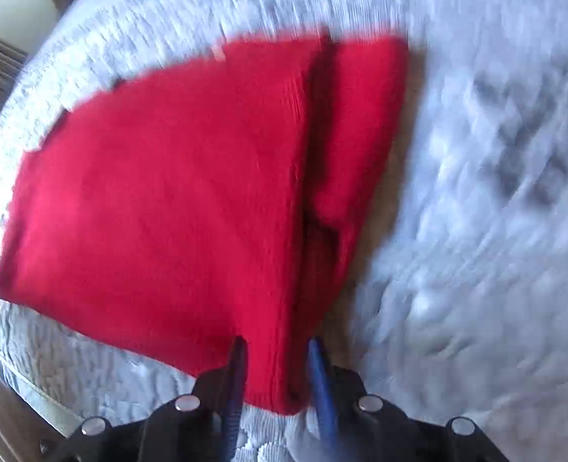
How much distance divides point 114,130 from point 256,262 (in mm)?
204

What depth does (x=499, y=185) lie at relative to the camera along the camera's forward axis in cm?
13.0

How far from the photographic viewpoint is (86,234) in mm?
206

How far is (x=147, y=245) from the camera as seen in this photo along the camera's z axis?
17.8cm

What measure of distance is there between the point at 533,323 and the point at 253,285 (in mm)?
140

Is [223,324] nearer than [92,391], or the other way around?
[223,324]

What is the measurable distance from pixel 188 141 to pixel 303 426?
18.5cm

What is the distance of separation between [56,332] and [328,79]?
1.015ft

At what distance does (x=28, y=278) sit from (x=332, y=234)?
0.30 meters

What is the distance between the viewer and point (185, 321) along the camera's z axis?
0.16 metres

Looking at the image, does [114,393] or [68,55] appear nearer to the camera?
[114,393]

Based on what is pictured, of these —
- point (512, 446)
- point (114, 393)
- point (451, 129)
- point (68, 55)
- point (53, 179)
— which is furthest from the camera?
point (68, 55)

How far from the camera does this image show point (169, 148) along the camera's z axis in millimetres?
198

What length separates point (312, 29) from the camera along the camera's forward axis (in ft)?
0.76

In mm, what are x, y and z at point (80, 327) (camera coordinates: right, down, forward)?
(-163, 72, 199)

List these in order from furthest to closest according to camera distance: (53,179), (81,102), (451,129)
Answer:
(81,102) > (53,179) > (451,129)

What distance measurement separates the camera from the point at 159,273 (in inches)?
6.72

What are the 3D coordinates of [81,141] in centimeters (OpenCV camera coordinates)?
(-21.1, -10.2, 26.6)

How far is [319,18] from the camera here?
0.24 meters

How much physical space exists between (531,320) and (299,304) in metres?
0.12

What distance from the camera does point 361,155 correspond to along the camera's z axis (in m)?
0.15

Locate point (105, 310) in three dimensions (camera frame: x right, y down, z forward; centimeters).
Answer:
(-12.5, 5.2, 18.4)

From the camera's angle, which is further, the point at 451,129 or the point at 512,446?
the point at 451,129
